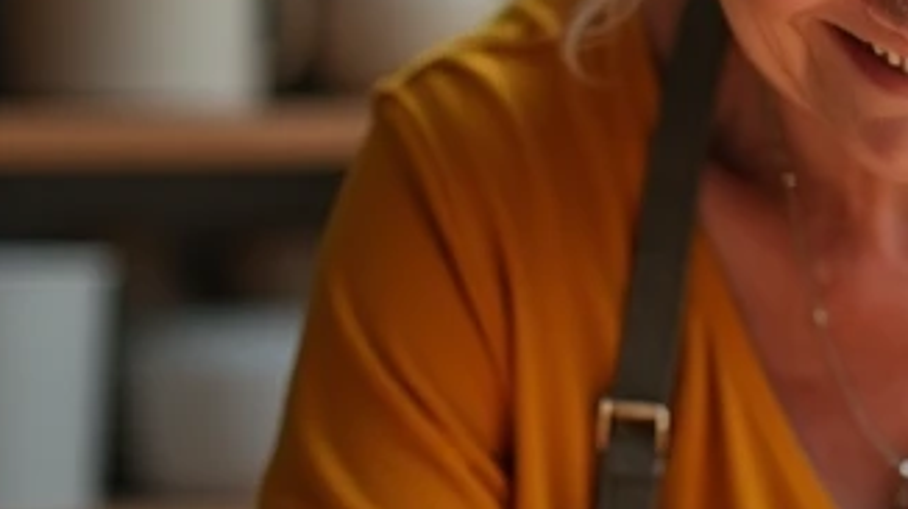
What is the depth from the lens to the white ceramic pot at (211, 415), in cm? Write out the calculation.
Edges: (213, 307), (213, 501)
Actual size across the line of sight ≈ 17.1 cm
Size in the image = 501 − 307 = 194 px
Focal length ≈ 3770 px
Distance from the camera = focal length × actual size / size in the image = 3770 × 17.1 / 194 = 332.3 cm
